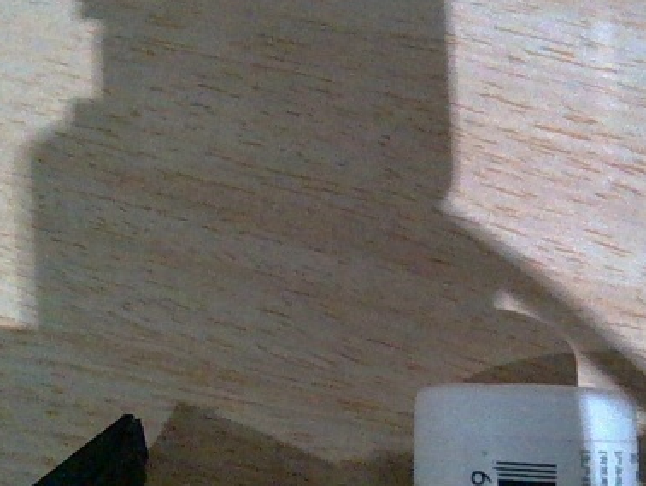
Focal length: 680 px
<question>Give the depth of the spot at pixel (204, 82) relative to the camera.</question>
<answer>12.3 centimetres</answer>
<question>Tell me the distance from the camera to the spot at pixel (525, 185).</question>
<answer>11.7 centimetres</answer>
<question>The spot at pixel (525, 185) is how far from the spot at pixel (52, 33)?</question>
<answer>8.8 centimetres</answer>
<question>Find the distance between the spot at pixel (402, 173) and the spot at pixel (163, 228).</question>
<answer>4.2 centimetres</answer>
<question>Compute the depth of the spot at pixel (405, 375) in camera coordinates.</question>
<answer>10.8 centimetres</answer>
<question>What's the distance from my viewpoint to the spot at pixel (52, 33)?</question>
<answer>12.6 centimetres</answer>
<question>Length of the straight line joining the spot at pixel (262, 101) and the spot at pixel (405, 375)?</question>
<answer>5.4 centimetres</answer>
